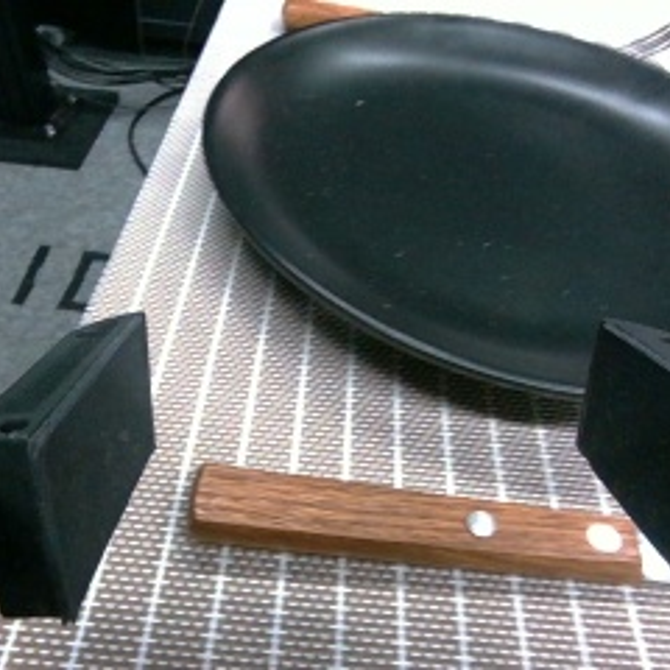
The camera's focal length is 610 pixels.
If the dark plate at [498, 188] were dragged vertically to the bottom of the photo, would the bottom-left quarter contain it?
1) yes
2) no
Answer: 2) no
If the image were mistakenly rotated a full 360 degrees, which side of centre would the dark plate at [498, 188] land on, left or right?
1) right
2) left
Answer: 1) right
